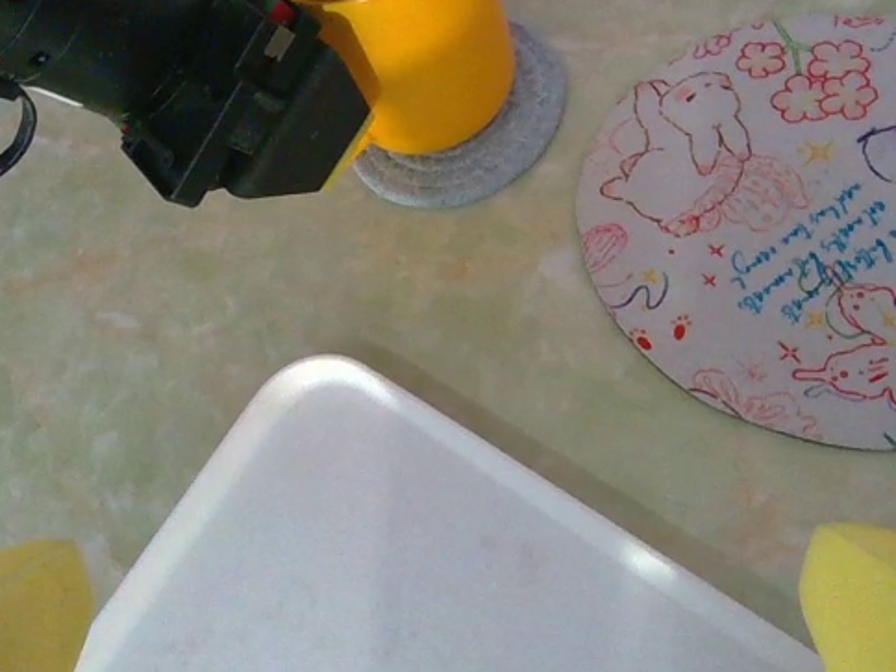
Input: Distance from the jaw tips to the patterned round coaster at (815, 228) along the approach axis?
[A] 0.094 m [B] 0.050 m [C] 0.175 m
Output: C
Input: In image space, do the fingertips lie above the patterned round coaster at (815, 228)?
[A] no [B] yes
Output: A
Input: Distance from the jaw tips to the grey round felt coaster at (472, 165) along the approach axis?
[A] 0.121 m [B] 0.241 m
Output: B
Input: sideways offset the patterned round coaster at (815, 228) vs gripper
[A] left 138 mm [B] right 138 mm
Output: B
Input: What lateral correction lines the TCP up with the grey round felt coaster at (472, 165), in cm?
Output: right 1.6 cm
